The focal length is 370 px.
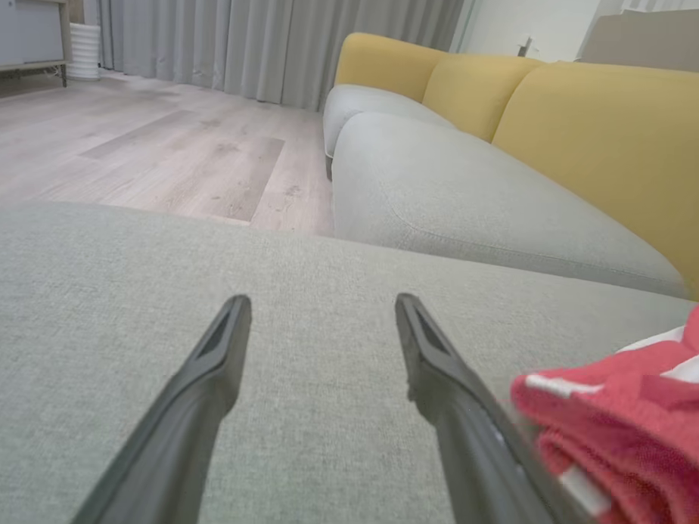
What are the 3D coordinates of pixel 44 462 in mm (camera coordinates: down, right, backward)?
(78, -118, -127)

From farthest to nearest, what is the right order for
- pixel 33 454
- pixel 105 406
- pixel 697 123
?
pixel 697 123
pixel 105 406
pixel 33 454

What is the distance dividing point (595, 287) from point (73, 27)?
125.13 inches

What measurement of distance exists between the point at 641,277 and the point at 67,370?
76.3 centimetres

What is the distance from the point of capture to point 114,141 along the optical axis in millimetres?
1564

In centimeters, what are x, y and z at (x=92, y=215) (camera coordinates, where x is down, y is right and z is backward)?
(-4.2, -22.9, -31.2)

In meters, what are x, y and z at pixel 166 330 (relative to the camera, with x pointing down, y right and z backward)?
(0.039, -0.104, -0.201)

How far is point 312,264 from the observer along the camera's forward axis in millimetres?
307

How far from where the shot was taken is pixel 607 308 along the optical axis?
360mm

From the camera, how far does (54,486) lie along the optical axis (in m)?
0.12

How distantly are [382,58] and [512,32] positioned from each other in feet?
2.56

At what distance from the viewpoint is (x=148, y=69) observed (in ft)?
10.24

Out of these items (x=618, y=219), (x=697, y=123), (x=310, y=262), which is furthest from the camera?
(x=618, y=219)

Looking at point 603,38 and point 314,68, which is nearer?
point 603,38

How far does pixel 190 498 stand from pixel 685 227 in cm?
95.2

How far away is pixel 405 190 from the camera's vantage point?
66.8 cm

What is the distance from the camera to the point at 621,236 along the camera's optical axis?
0.70 meters

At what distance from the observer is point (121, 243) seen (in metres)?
0.28

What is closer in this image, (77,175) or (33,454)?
(33,454)

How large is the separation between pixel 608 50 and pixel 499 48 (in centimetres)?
102.9

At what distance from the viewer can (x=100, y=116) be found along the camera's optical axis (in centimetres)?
183.1

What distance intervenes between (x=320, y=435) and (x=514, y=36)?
264.8cm
